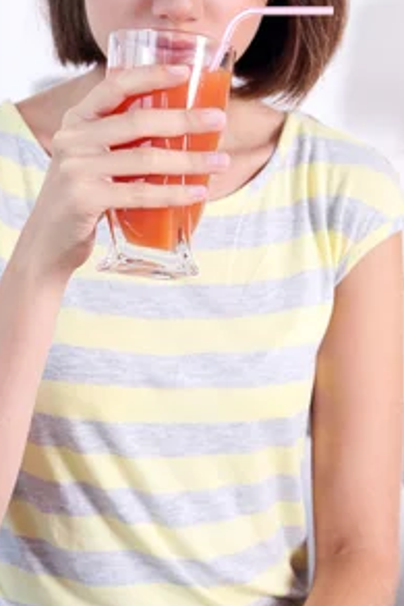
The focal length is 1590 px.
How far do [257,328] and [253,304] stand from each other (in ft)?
0.07

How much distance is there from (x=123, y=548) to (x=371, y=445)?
0.23 meters

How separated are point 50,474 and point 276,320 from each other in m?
0.22

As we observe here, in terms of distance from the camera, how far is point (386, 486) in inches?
53.4

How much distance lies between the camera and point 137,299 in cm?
129

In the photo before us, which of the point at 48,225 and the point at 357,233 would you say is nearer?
the point at 48,225

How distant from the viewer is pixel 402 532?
157cm

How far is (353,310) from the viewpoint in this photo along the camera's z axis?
1.35 m

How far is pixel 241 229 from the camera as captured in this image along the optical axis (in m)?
1.33

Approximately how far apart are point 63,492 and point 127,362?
0.11 metres

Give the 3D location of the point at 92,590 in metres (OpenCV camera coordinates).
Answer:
(-0.09, 0.23, 1.27)

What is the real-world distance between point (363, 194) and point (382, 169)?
0.14 ft

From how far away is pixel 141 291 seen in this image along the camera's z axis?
1295 mm

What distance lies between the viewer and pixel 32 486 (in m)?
1.27

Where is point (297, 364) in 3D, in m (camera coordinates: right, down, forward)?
(0.08, 0.05, 1.33)

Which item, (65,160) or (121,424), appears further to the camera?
(121,424)

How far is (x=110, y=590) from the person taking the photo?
1264 mm

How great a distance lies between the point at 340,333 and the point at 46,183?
0.39m

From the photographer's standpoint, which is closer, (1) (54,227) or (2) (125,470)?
(1) (54,227)

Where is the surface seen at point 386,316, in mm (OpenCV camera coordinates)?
(158, 12, 1367)

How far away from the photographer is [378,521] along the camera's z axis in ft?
4.41
